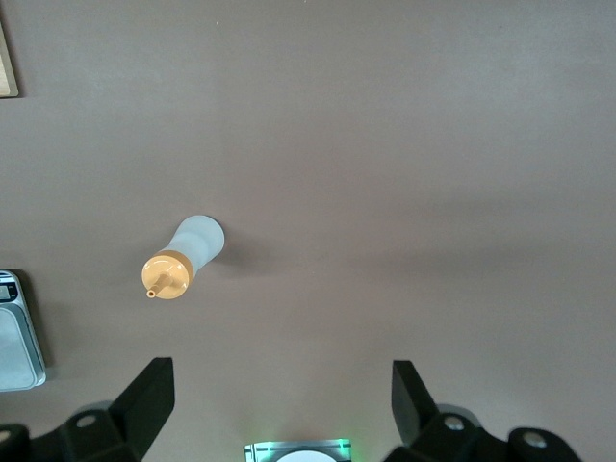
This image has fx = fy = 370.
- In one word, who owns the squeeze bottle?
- Unknown
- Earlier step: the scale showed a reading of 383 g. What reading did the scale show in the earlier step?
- The scale showed 383 g.
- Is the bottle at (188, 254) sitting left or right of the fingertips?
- Left
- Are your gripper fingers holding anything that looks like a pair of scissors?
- No, there are no scissors in my gripper.
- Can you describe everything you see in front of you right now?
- I see a plain greyish-beige surface with a pale squeeze bottle lying on it, its orange cap pointing towards the lower left. A device that looks like a small digital scale is cut off at the left edge, and a pale object pokes in at the upper left corner. My two black gripper fingers show at the bottom, with part of a greenish, lit-up object between them.
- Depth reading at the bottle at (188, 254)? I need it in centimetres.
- Roughly 43.5 cm
